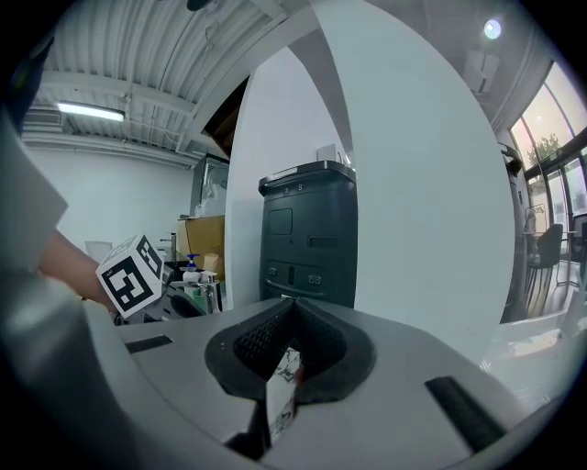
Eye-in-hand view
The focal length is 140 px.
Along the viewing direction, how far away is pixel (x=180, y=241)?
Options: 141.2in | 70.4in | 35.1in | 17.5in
35.1in
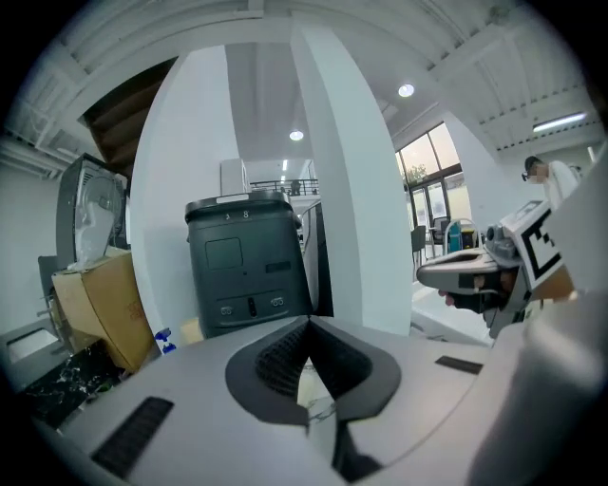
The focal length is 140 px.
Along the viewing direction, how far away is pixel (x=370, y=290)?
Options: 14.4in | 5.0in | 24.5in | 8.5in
14.4in
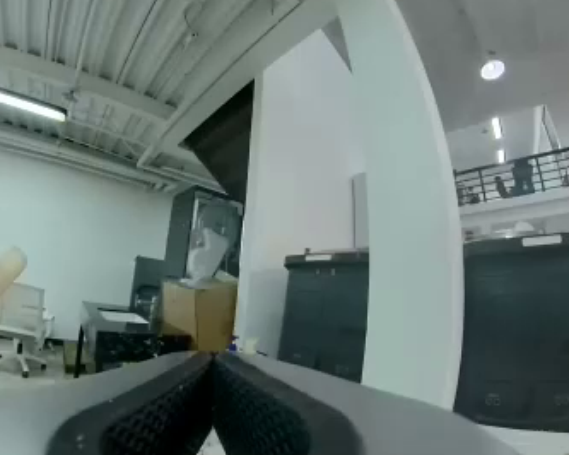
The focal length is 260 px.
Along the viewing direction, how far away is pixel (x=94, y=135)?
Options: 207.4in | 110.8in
110.8in
